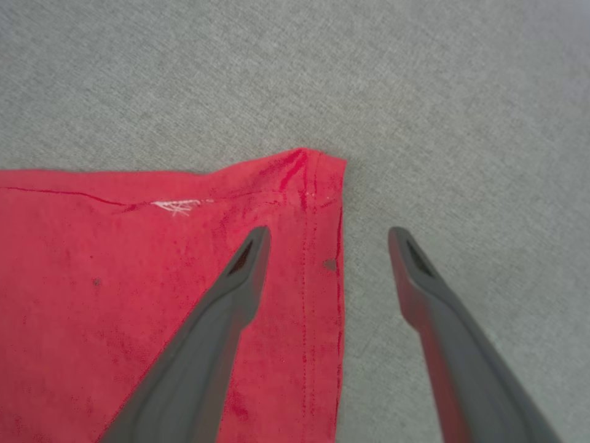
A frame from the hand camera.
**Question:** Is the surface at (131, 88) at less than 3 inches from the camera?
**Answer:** no

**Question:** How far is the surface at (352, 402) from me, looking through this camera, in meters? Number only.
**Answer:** 0.159

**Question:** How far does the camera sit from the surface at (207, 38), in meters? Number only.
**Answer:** 0.147

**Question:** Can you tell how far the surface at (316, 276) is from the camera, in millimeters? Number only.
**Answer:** 151

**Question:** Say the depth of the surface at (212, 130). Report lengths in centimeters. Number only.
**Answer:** 14.8

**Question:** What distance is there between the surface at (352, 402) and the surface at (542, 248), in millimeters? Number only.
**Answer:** 140

